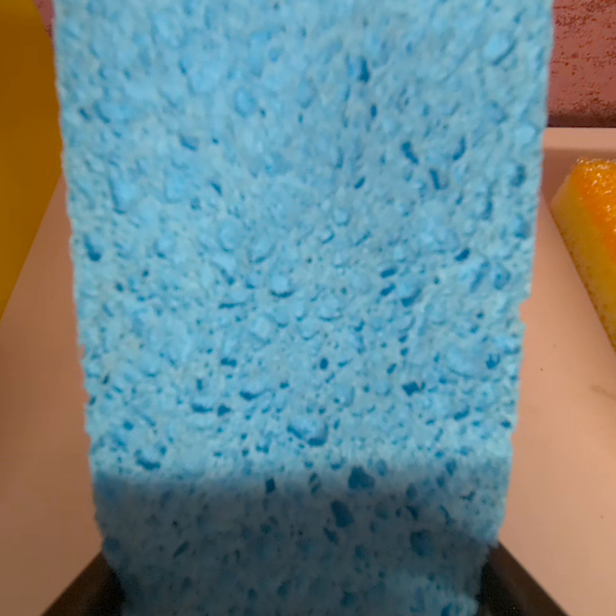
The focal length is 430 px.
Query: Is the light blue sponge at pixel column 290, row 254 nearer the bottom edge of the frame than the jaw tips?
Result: no
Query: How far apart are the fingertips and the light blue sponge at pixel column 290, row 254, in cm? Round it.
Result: 6
